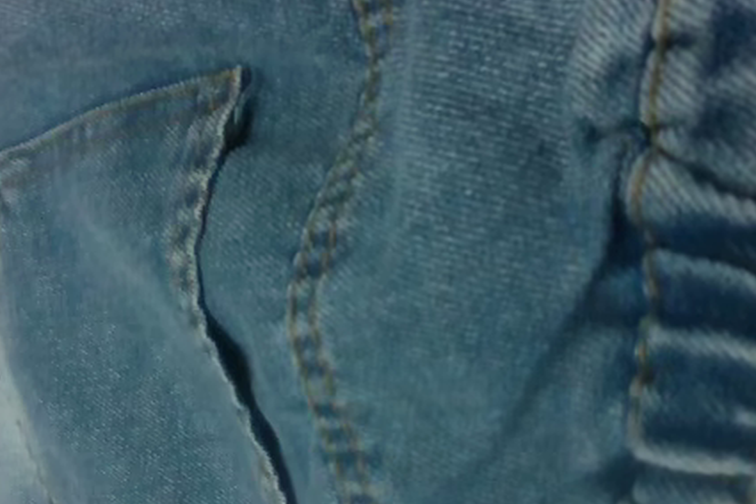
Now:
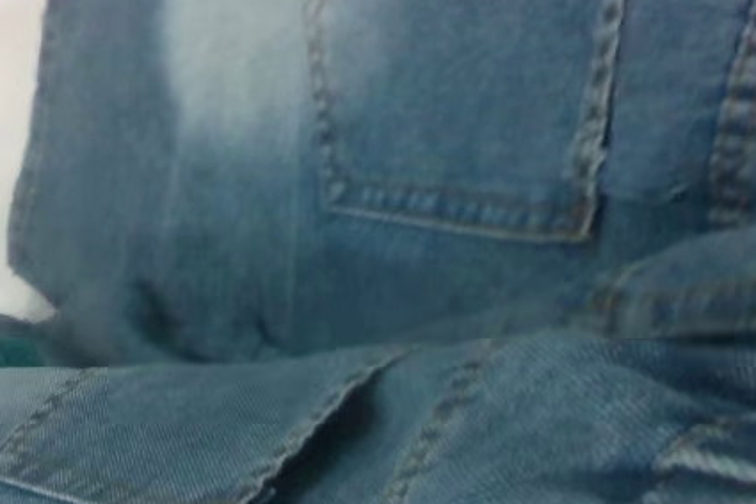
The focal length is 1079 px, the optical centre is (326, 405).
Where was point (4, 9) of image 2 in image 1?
out of view
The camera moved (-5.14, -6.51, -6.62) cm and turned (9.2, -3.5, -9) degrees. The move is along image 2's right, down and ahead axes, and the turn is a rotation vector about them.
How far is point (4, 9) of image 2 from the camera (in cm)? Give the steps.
In image 1: out of view, so can't triangulate
Depth ~ 61.8 cm
